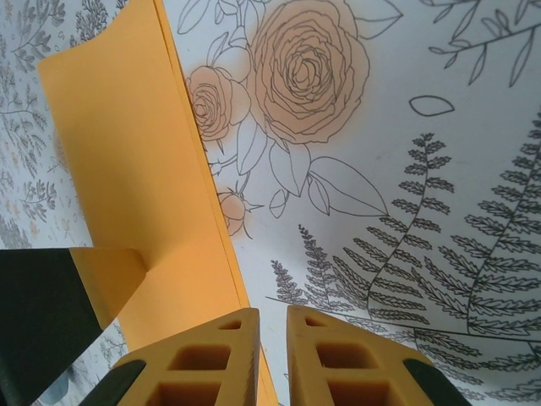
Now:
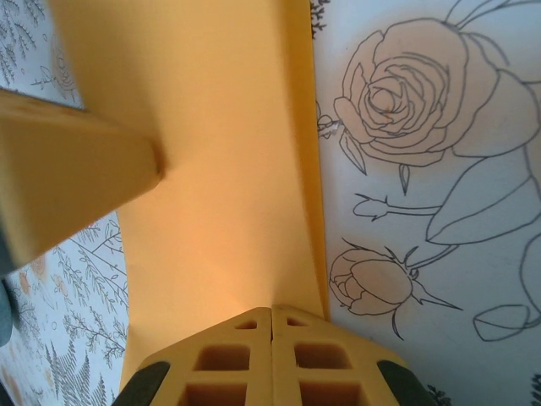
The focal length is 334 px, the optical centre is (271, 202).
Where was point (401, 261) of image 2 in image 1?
[235, 192]
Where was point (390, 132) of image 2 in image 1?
[207, 125]
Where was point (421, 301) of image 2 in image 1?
[250, 210]
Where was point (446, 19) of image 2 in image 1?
[207, 64]
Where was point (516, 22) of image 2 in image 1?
[227, 58]
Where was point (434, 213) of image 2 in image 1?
[236, 159]
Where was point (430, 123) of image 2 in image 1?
[219, 114]
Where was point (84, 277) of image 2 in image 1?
hidden
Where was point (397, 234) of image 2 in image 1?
[228, 177]
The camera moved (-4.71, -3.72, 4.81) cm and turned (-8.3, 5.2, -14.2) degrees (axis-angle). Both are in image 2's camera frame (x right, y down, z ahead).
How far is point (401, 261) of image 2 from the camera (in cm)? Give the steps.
In image 1: (235, 192)
Lens distortion: small
Without the rotation = (235, 192) rotated by (8.3, -5.2, 14.2) degrees = (213, 130)
Disparity in x = 213 - 401 = -188 px
Pixels from centre = 213 - 271 = -58 px
Depth = (focal length · move right - pixels from centre · move ahead) / disparity = (334 · (-4.71) - (-58) · 4.81) / (-188) = (-1573.14 - (-278.98)) / (-188) = -1294.16 / (-188) = 6.9 cm
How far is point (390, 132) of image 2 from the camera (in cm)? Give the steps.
In image 1: (207, 125)
Lens distortion: small
Without the rotation = (207, 125) rotated by (8.3, -5.2, 14.2) degrees = (200, 52)
Disparity in x = 200 - 390 = -190 px
Pixels from centre = 200 - 271 = -71 px
Depth = (focal length · move right - pixels from centre · move ahead) / disparity = (334 · (-4.71) - (-71) · 4.81) / (-190) = (-1573.14 - (-341.51)) / (-190) = -1231.63 / (-190) = 6.5 cm
